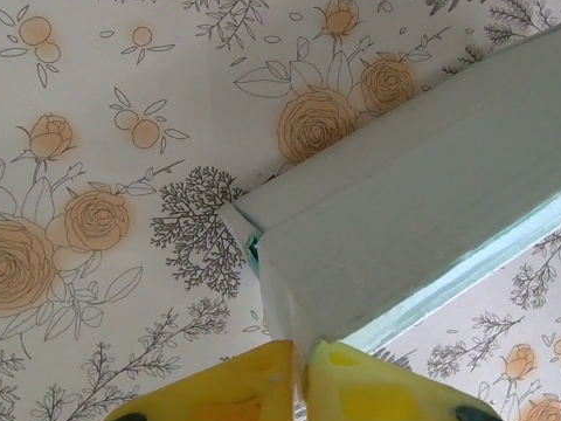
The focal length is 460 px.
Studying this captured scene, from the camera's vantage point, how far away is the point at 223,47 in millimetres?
203

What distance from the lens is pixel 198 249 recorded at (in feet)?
0.680

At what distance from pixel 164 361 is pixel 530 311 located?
7.39 inches

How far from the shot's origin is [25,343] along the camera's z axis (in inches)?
7.77

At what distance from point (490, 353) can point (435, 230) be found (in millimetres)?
174

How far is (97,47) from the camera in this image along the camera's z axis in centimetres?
19.4

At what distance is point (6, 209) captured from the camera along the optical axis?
0.632 ft

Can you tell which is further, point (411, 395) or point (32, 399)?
point (32, 399)

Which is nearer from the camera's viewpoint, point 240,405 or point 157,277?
point 240,405

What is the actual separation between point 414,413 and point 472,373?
0.196 meters

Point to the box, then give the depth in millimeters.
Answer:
[463, 159], 109 millimeters

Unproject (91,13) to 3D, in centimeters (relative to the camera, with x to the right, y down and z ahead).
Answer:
(-8.1, -8.4, 19.3)

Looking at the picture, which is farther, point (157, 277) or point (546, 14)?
point (546, 14)

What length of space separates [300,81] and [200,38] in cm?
4.9

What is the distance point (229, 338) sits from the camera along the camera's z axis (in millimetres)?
212

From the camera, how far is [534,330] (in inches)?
9.44

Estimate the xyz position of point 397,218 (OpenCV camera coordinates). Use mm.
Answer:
(27, 2, 103)

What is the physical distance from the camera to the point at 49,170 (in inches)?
7.65
